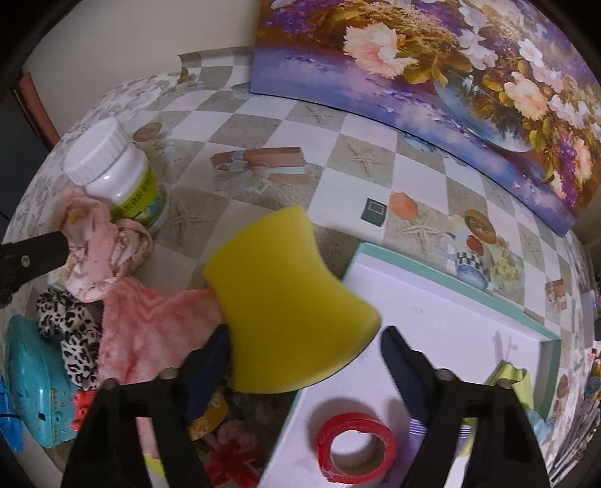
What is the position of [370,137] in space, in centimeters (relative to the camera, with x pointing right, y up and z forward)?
(7.5, 14.4, 22.7)

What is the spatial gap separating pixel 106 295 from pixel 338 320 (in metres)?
0.143

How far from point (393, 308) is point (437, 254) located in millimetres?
70

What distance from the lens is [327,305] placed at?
4.25 inches

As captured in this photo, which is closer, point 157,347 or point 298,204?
point 157,347

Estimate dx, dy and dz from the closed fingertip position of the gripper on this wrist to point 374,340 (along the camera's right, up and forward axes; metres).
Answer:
(0.048, -0.017, 0.022)

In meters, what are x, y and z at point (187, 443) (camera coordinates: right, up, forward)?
(-0.031, -0.048, 0.042)

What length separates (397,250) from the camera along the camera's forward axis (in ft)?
0.591

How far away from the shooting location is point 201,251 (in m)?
0.168

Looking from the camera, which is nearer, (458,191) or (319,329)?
(319,329)

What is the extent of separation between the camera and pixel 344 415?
0.128 meters

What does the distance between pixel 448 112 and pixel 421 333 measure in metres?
0.257

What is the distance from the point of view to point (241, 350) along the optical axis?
10.8 cm

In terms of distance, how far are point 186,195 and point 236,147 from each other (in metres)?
0.072

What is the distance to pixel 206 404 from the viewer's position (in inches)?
2.89

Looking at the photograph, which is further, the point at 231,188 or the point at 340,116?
the point at 340,116

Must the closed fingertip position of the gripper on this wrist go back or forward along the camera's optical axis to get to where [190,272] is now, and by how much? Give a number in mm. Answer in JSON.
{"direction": "forward", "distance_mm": 33}

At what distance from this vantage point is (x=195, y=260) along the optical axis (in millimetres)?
166

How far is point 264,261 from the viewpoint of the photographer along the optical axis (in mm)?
124

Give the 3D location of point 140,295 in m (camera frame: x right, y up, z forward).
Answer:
(-0.108, -0.021, 0.123)

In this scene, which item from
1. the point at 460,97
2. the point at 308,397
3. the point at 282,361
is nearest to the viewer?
the point at 282,361

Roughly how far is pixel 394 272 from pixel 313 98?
0.238 meters

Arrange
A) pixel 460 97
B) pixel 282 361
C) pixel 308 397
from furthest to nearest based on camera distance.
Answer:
1. pixel 460 97
2. pixel 308 397
3. pixel 282 361

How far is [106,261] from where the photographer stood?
0.104 metres

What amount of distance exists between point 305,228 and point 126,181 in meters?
0.126

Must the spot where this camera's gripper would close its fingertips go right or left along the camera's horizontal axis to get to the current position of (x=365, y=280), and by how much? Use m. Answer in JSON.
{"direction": "right", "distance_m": 0.044}

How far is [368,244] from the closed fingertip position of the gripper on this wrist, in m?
0.064
